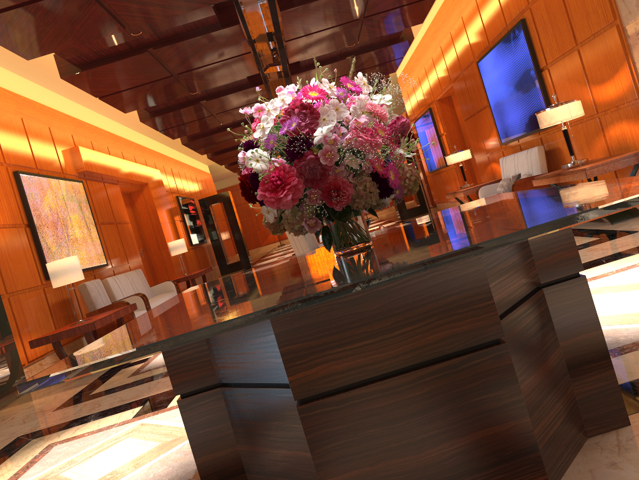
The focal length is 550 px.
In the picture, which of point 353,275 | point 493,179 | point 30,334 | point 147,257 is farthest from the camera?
point 147,257

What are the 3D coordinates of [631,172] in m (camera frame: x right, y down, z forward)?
(3.01, -0.44, 5.33)

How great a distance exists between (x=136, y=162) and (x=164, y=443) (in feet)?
34.8

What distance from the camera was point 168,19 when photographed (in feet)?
19.4

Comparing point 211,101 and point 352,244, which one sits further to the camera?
point 211,101

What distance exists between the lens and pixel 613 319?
2.70 m

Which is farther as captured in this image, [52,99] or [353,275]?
[52,99]

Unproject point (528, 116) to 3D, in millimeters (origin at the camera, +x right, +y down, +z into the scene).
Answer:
(2975, -1441, 7882)

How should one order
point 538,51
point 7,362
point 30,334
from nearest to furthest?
1. point 7,362
2. point 30,334
3. point 538,51

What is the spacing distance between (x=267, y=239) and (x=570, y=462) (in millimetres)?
27566

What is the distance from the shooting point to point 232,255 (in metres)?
21.5

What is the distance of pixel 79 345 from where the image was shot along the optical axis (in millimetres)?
7538

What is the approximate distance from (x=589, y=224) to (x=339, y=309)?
5231 millimetres

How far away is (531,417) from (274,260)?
615 inches

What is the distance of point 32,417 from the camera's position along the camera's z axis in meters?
4.56

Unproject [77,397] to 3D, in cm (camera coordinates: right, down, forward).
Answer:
(-210, 156, 481)

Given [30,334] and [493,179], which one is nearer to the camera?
[30,334]

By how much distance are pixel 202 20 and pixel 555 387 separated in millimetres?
5698

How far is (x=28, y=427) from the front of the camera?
13.9 feet

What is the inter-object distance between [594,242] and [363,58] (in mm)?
5898

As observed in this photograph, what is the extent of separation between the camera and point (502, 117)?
28.9ft

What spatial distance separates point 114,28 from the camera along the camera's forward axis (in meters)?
5.51

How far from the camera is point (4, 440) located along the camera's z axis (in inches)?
160
